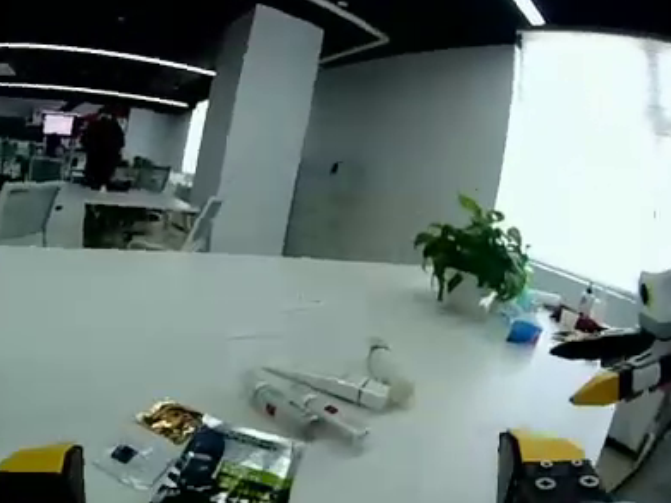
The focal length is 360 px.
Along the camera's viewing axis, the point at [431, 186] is 3068mm out.
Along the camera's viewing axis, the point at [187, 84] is 5302mm out.
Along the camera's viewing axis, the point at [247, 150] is 3061mm out.
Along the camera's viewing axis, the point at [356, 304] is 955mm out.
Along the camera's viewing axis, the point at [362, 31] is 3325mm out.
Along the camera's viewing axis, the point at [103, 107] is 4734mm out.
